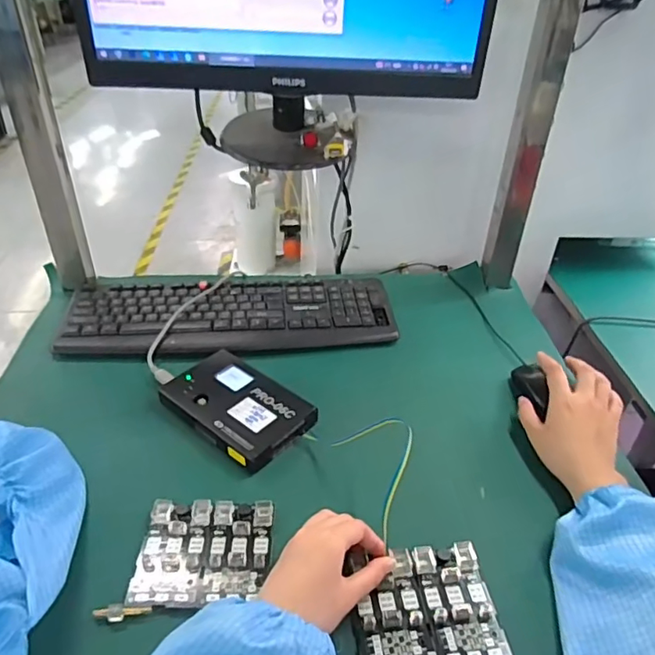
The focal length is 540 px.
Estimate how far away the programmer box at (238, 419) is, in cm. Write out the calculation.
Edges: (159, 386), (318, 418)
Real size ~ 18.3 cm
Apparent size = sqrt((318 - 159)**2 + (418 - 386)**2) = 162 px
Distance from the camera = focal length * real size / apparent size = 540 * 18.3 / 162 = 61.0 cm
